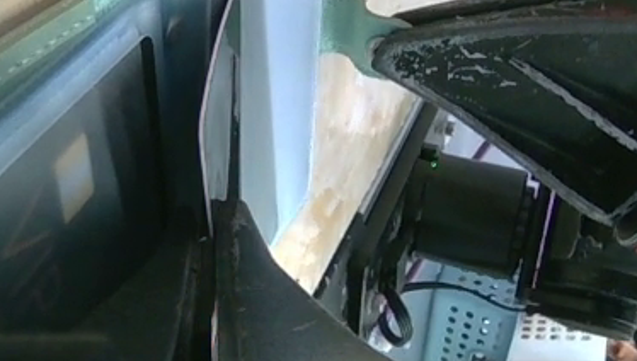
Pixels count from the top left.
Operator: Say the depth of pixel (51,60). Answer in mm. Roughly is fine.
Robot: approx. 100mm
Operator: Say the depth of pixel (80,140). Answer in mm. Roughly is fine.
Robot: approx. 105mm
Operator: Say the depth of pixel (278,70). Answer in mm. Roughly is fine.
Robot: approx. 178mm
Operator: Say the depth of pixel (154,302). Answer in mm. Roughly is fine.
Robot: approx. 91mm
Operator: Say the depth of pixel (196,79). Answer in mm. Roughly is fine.
Robot: approx. 135mm
Operator: Say the depth of pixel (50,275). Answer in mm. Roughly is fine.
Robot: approx. 103mm
Operator: depth of pixel (12,206)
Answer in mm. Roughly is fine.
Robot: approx. 93mm
